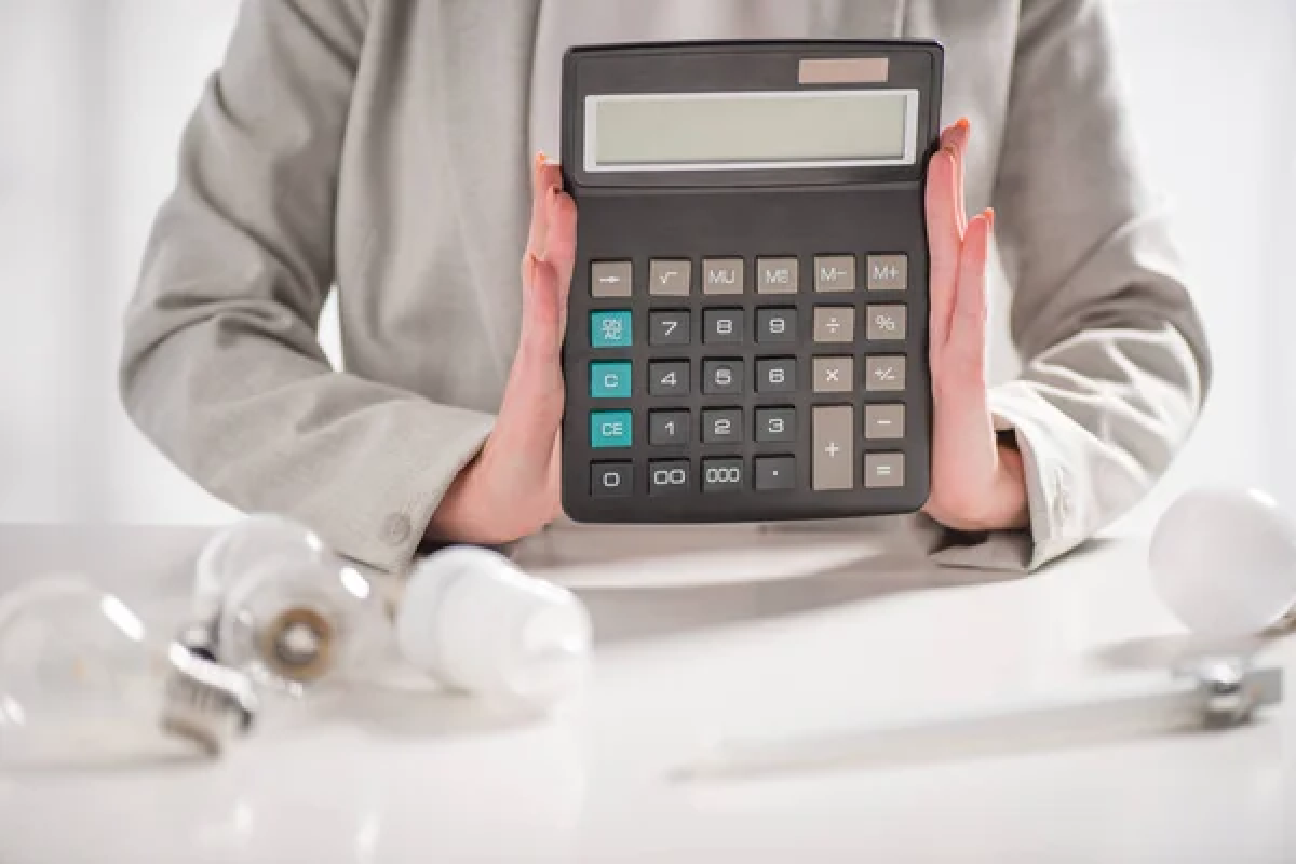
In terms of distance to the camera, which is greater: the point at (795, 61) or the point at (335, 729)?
the point at (795, 61)
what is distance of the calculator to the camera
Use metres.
roughly 0.917 metres
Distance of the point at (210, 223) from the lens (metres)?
roughly 1.096 metres
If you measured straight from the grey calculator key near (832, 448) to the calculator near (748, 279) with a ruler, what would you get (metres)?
roughly 0.070 metres
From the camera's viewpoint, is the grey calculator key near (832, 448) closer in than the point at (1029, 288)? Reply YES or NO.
YES
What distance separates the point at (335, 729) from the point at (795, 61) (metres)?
roughly 0.301 metres
